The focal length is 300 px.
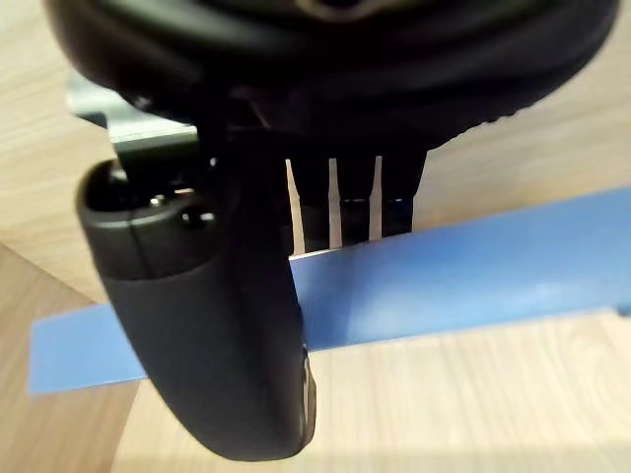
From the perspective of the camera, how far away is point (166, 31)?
0.130ft

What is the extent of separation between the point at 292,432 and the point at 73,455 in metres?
0.340

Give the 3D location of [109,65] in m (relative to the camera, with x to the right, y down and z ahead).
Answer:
(-0.031, -0.026, 0.044)

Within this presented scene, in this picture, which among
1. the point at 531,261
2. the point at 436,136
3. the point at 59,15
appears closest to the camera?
the point at 59,15

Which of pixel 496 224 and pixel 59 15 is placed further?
pixel 496 224

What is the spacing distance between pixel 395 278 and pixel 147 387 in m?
0.374

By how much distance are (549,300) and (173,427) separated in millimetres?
368

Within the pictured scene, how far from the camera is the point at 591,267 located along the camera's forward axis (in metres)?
0.080

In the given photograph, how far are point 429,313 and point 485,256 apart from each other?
25mm

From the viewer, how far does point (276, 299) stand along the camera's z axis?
0.069 m

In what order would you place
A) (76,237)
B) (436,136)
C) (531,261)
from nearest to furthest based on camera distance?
(436,136)
(531,261)
(76,237)

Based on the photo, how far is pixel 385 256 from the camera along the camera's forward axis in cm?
9.8

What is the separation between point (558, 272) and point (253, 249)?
0.081 meters

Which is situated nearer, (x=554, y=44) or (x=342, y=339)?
(x=554, y=44)

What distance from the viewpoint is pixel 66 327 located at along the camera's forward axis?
0.423 ft

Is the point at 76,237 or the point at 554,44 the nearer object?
the point at 554,44

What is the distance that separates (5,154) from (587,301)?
1.037ft

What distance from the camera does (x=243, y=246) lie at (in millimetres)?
56

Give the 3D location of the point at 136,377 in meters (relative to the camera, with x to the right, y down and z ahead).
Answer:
(-0.072, 0.054, 0.116)

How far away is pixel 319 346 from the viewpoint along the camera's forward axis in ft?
0.297

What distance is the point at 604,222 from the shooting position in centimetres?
8.6

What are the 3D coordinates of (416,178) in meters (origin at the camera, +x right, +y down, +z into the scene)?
(0.035, -0.022, 0.109)

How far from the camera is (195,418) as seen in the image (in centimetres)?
6.5
